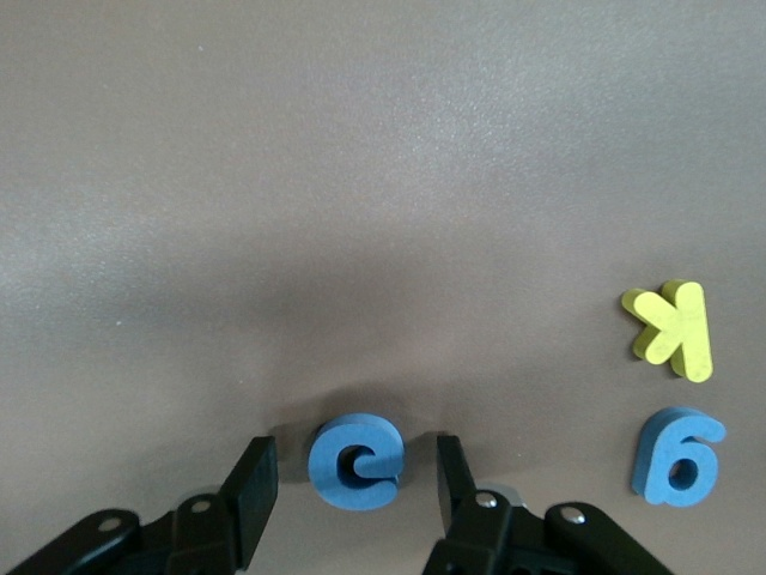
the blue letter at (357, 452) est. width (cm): 3.1
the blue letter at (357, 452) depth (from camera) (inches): 6.2
